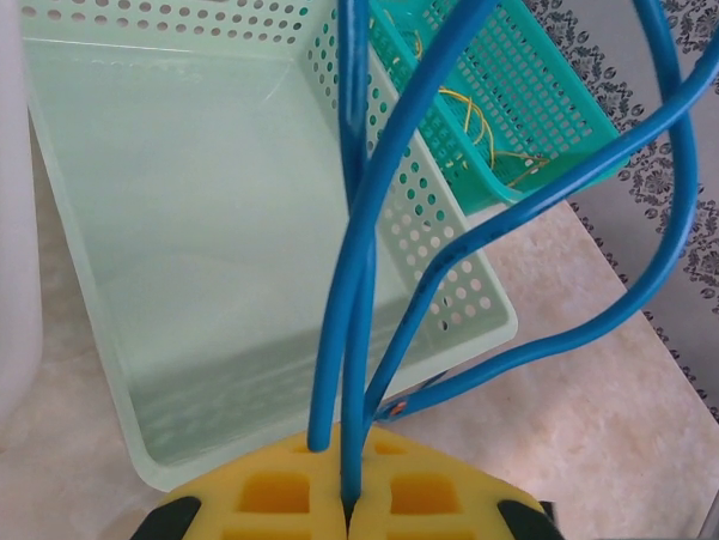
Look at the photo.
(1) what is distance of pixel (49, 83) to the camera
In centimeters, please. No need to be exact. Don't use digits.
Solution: Thirty-two centimetres
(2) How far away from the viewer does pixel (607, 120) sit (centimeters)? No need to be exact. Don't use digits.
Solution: Fifty-one centimetres
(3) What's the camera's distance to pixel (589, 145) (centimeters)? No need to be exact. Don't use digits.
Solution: Fifty-two centimetres
